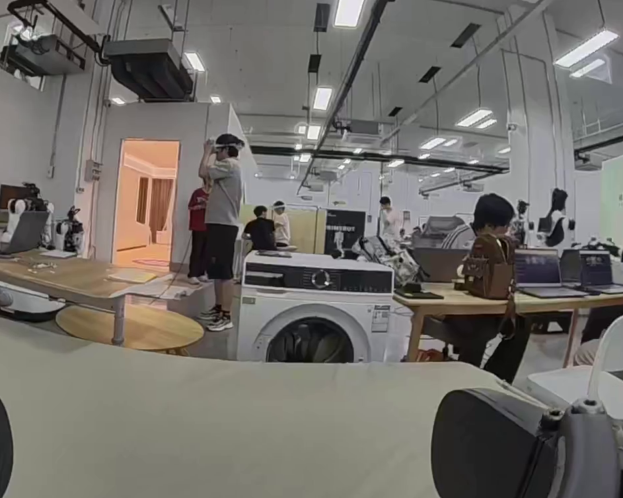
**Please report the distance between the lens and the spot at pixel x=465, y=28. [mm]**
Roughly 6478 mm.

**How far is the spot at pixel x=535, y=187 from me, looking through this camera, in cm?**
Roughly 586.0 cm.

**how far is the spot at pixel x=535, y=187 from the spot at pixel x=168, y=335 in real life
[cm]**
It's about 635.1 cm.

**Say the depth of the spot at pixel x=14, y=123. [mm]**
Maybe 4208 mm.

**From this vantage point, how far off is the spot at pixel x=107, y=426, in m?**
About 0.590 m.

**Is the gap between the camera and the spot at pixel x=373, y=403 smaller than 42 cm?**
No

